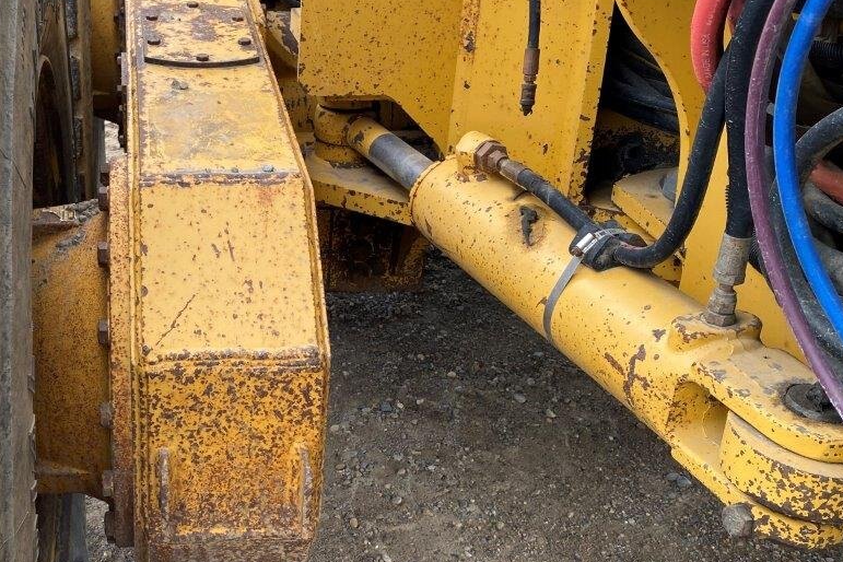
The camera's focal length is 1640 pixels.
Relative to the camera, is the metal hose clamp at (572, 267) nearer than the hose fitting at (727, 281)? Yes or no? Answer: no
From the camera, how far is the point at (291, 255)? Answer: around 137 centimeters
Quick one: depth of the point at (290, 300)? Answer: around 135 centimeters
